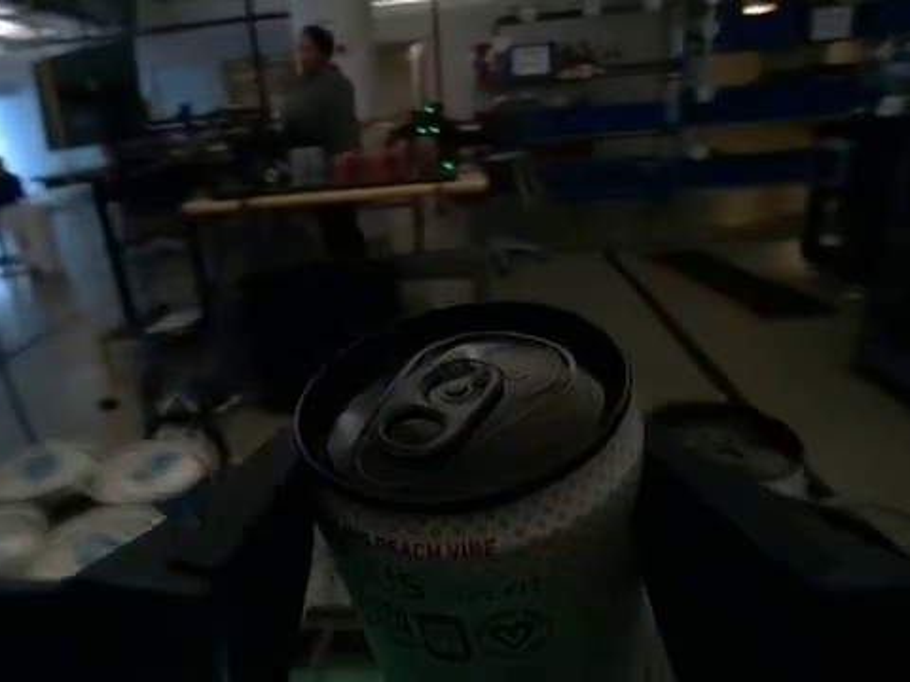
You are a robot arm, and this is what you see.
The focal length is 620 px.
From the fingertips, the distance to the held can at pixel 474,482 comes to 0.027 metres.
